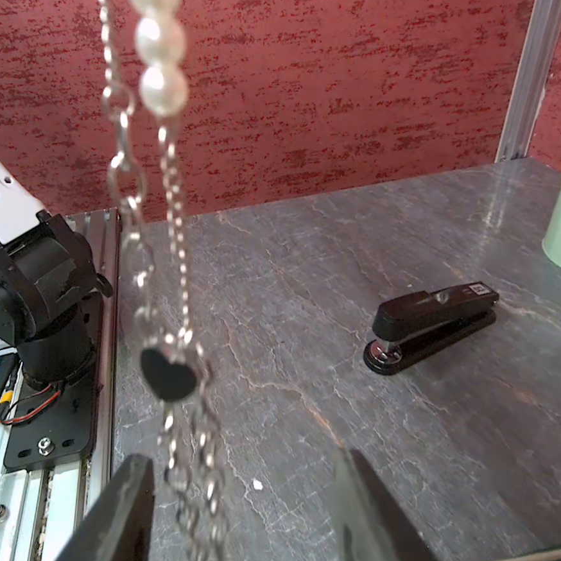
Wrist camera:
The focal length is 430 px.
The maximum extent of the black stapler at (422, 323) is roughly 14.2cm.
